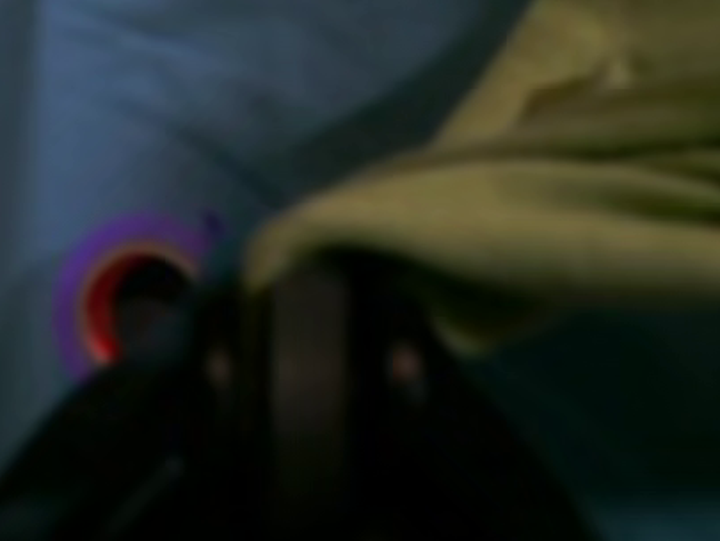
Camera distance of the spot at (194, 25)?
26.3 cm

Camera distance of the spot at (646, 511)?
23.0 cm

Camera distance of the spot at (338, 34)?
25.5 cm

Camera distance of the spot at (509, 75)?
22.4 cm

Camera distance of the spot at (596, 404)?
23.4 cm

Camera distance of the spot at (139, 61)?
26.6 cm

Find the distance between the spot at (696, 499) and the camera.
22.8 cm

